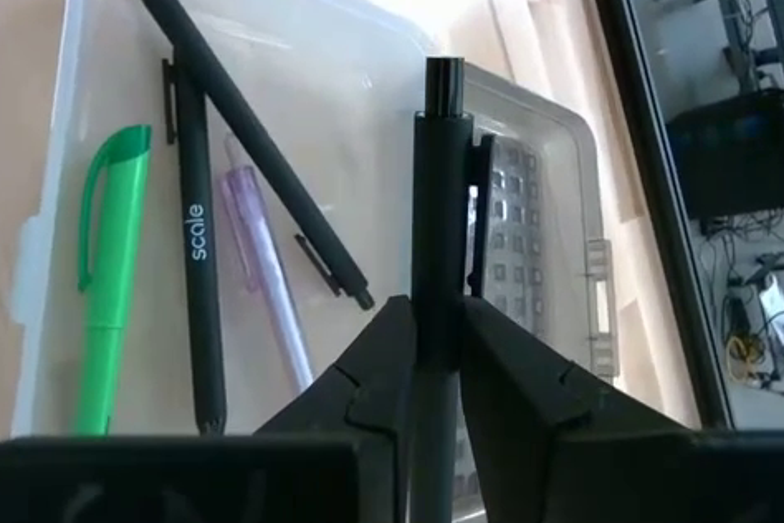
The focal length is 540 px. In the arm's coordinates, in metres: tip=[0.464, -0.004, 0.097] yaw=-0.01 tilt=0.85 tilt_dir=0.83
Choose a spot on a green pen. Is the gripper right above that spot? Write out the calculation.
Green pen: pixel (106, 270)
Where the gripper would land: (242, 340)
Offset right in the picture ≈ -0.049 m
Offset up in the picture ≈ 0.019 m
Picture right, in the arm's axes = (cos(yaw), sin(yaw)) = (cos(-0.01), sin(-0.01)) = (1.000, -0.010)
Picture up, in the arm's axes = (-sin(yaw), cos(yaw)) = (0.010, 1.000)
Move = offset right · picture right + offset up · picture up = -0.049 · (1.000, -0.010) + 0.019 · (0.010, 1.000) = (-0.049, 0.019) m
Target = tip + move = (0.464, -0.004) + (-0.049, 0.019) = (0.415, 0.015) m
Distance to move = √((-0.049)² + 0.019²) = 0.053 m
Lined up (within 0.02 m)? 0.053 ≥ 0.02, so no
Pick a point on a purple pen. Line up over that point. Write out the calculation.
Purple pen: pixel (267, 262)
Where the gripper would land: (242, 340)
Offset right in the picture ≈ 0.005 m
Offset up in the picture ≈ 0.028 m
Picture right, in the arm's axes = (cos(yaw), sin(yaw)) = (cos(-0.01), sin(-0.01)) = (1.000, -0.010)
Picture up, in the arm's axes = (-sin(yaw), cos(yaw)) = (0.010, 1.000)
Move = offset right · picture right + offset up · picture up = 0.005 · (1.000, -0.010) + 0.028 · (0.010, 1.000) = (0.005, 0.028) m
Target = tip + move = (0.464, -0.004) + (0.005, 0.028) = (0.469, 0.024) m
Distance to move = √(0.005² + 0.028²) = 0.028 m
Lined up to begin with (within 0.02 m)? 0.028 ≥ 0.02, so no
